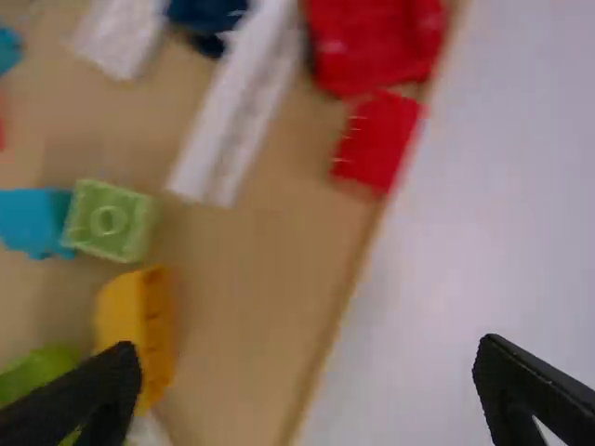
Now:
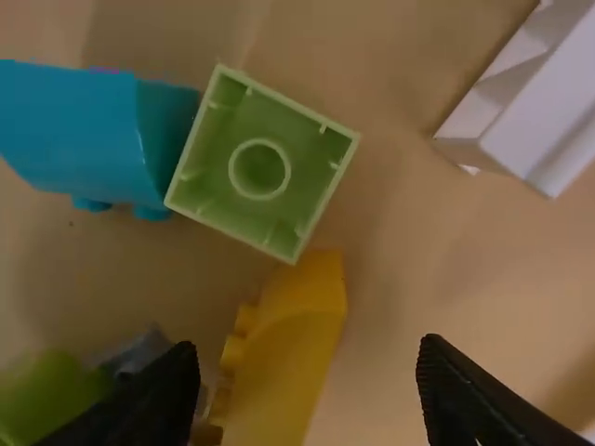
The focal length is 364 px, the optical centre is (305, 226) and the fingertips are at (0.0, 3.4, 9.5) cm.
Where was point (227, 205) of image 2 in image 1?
[99, 242]
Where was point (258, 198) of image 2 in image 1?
[106, 233]
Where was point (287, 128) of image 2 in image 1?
[120, 201]
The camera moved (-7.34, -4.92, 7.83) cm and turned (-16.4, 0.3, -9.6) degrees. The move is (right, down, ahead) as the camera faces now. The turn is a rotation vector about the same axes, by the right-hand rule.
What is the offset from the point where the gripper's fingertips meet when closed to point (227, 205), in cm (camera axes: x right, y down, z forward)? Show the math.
In image 1: (99, 242)
Lens distortion: small
Without the rotation = (99, 242) rotated by (16.4, -0.3, 9.6) degrees = (97, 99)
Shift in x = 97 - 227 = -130 px
Pixels from centre = 97 - 305 = -208 px
Depth = (focal length * move right - pixels from centre * move ahead) / shift = (364 * (-7.34) - (-208) * 7.83) / (-130) = (-2671.76 - (-1628.64)) / (-130) = -1043.12 / (-130) = 8.0 cm
Right of the camera = (x - centre x) * depth / focal length = (227 - 305) * 8.0 / 364 = -1.7 cm
Down from the camera = (y - centre y) * depth / focal length = (205 - 226) * 8.0 / 364 = -0.5 cm
Offset = (right, down, depth) - fingertips = (-1.7, -0.5, 8.0) - (0.0, 3.4, 9.5) = (-1.7, -3.9, -1.5) cm
If I closed now, would that point be between the fingertips? no
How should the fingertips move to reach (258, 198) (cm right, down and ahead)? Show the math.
In image 1: (106, 233)
Lens distortion: small
Without the rotation = (106, 233) rotated by (16.4, -0.3, 9.6) degrees = (104, 91)
Shift in x = 104 - 258 = -154 px
Pixels from centre = 104 - 305 = -201 px
Depth = (focal length * move right - pixels from centre * move ahead) / shift = (364 * (-7.34) - (-201) * 7.83) / (-154) = (-2671.76 - (-1573.83)) / (-154) = -1097.93 / (-154) = 7.1 cm
Right of the camera = (x - centre x) * depth / focal length = (258 - 305) * 7.1 / 364 = -0.9 cm
Down from the camera = (y - centre y) * depth / focal length = (198 - 226) * 7.1 / 364 = -0.5 cm
Offset = (right, down, depth) - fingertips = (-0.9, -0.5, 7.1) - (0.0, 3.4, 9.5) = (-0.9, -3.9, -2.4) cm
If I closed now, would that point be between the fingertips? no
